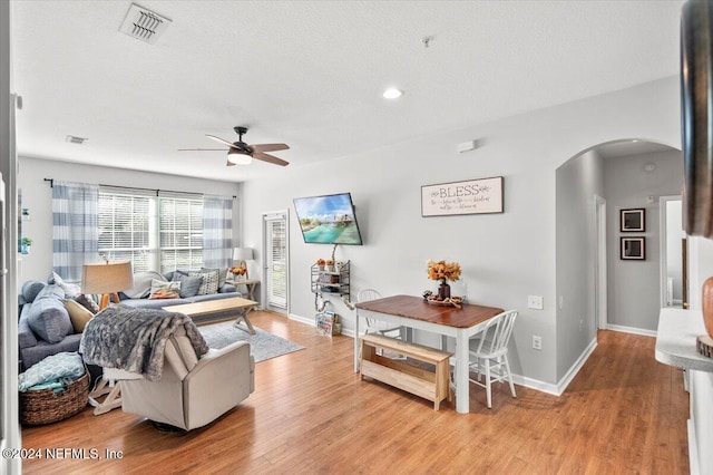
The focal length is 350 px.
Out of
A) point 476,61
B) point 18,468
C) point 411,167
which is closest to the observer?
point 18,468

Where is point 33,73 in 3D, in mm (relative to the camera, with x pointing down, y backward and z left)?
(-1152, -2467, 2261)

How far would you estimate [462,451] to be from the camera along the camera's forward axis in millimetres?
2414

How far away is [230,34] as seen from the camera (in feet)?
6.72

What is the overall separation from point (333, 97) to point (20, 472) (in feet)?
10.7

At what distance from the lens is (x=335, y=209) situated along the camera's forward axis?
5.04 meters

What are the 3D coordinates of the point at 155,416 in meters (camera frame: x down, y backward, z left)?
(1.34, -2.63, 1.50)

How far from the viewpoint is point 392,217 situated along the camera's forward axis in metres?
4.54

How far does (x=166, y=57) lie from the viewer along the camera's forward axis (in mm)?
2293

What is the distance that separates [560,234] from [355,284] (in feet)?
8.87

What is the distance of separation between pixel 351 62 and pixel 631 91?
2.25m

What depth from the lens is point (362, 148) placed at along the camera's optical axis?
468 centimetres

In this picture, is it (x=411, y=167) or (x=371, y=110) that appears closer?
(x=371, y=110)

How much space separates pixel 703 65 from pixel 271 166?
572 centimetres

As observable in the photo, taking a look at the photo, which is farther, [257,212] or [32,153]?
[257,212]

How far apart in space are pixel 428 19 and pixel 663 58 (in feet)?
5.59

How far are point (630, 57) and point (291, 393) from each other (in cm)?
374

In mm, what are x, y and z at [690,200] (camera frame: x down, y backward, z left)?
(-50, -472, -447)

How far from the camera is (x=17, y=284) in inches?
63.7

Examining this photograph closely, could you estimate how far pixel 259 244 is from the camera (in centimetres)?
704

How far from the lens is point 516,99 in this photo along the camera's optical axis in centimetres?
303

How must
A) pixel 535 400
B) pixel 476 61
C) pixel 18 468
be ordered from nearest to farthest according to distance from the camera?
pixel 18 468, pixel 476 61, pixel 535 400

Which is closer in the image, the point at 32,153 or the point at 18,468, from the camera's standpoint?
the point at 18,468
